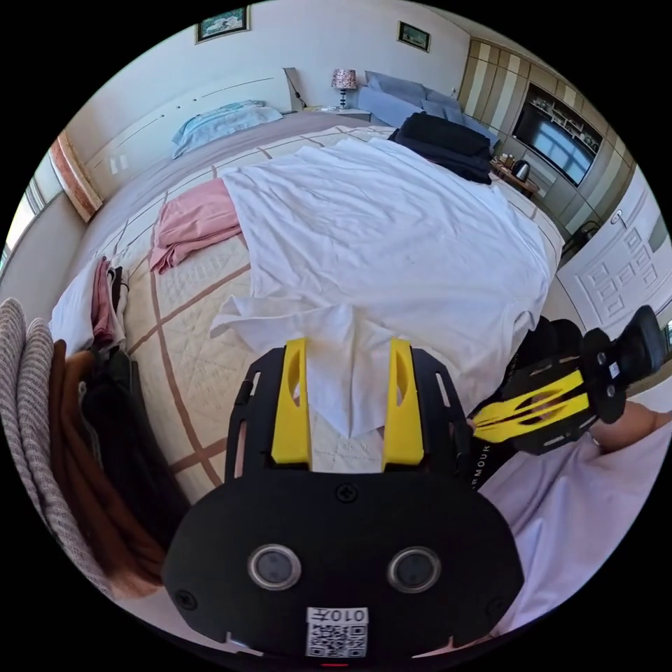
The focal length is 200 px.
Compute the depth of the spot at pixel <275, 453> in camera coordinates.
6.1 cm
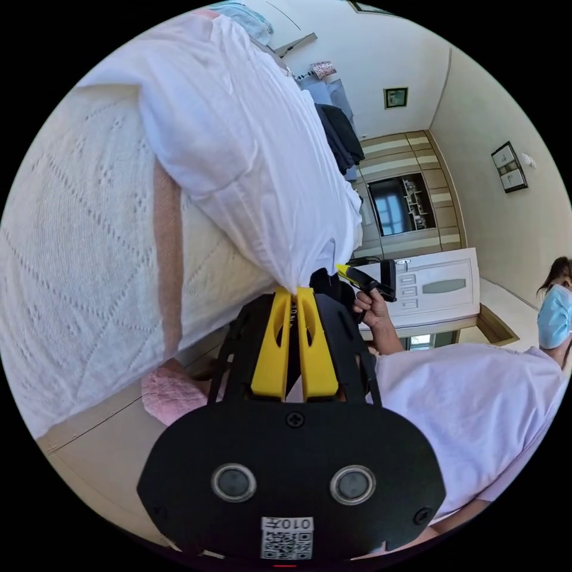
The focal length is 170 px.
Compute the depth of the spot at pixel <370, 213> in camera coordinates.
320.7 cm
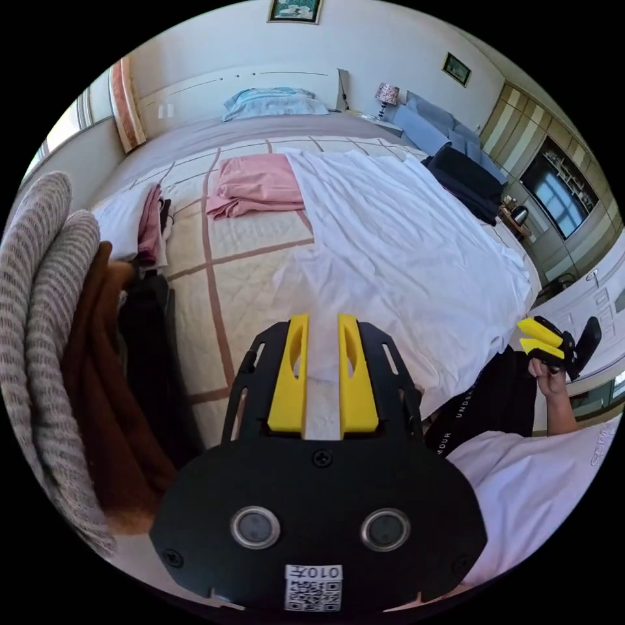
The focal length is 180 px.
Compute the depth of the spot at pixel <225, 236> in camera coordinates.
28.5 cm
